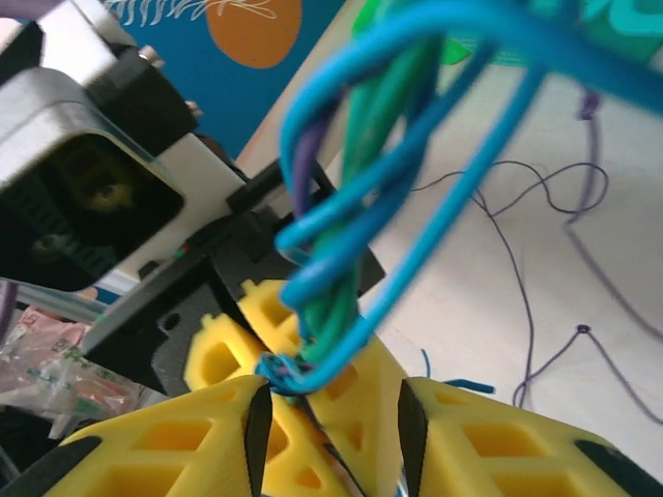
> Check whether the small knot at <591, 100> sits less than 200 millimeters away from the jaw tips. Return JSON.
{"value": false}
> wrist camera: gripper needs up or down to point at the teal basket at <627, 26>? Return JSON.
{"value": "up"}
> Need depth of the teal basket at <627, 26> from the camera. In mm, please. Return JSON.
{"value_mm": 246}
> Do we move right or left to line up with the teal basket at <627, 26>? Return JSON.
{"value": "right"}
